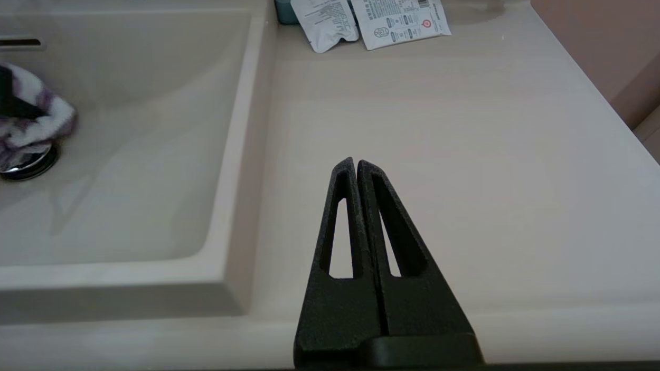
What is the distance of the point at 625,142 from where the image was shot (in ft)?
1.100

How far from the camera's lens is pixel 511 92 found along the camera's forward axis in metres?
0.384

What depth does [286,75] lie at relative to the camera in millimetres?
410

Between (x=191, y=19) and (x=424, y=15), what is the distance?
0.294m

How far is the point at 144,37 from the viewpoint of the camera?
408 millimetres

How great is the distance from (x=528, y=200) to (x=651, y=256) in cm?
9.8

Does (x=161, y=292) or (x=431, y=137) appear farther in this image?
(x=431, y=137)

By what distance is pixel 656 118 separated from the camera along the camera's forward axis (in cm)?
73.9

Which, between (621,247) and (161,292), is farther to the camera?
(621,247)

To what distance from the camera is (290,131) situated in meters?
0.356

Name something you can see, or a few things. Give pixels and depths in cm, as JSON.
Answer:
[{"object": "beige counter", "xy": [470, 126], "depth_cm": 35.3}, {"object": "chrome drain plug", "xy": [27, 164], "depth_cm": 39.6}, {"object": "towel", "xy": [34, 119], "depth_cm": 37.3}]

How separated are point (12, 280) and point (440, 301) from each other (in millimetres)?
264

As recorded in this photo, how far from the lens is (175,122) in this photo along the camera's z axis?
16.79 inches

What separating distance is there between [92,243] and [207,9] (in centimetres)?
28.5

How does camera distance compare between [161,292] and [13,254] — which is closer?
[161,292]

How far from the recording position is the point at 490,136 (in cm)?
34.3

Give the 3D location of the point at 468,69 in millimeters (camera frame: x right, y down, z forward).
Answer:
(168, -141, 409)

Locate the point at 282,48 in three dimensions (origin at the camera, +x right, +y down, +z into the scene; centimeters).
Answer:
(-6.3, -17.9, 44.2)
